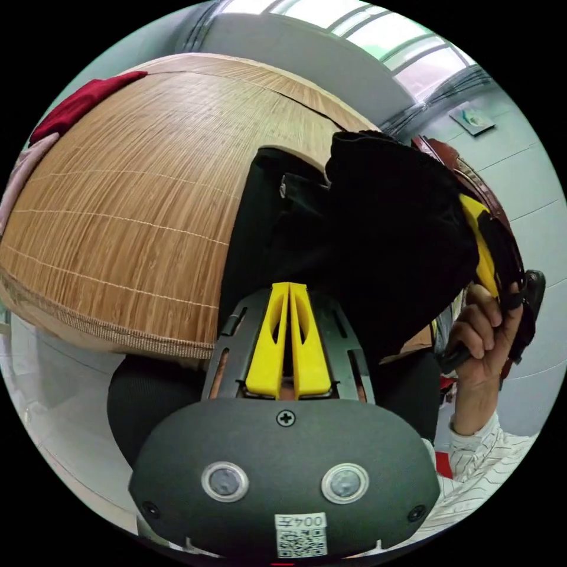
Tell me how far into the scene the surface at (207, 344) sits, measured from the camera. Measure in inches. Round it. Format: JSON
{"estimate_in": 7}

the depth at the surface at (291, 163)? Measure in inches. Round it. Format: JSON
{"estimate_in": 10}

How far into the scene is the surface at (146, 217), counting from the camera? Measure in inches. Round it. Format: JSON
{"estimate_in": 6}

depth of the surface at (417, 381) relative to the surface at (244, 276), how much more
Measure in inches. Round it. Format: JSON
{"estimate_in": 9}

The surface at (202, 168) is how far from the camera? Measure in inches. Round it. Format: JSON
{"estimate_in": 8}

Depth to the surface at (247, 280), please. Measure in inches. Round it. Format: JSON
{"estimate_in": 8}

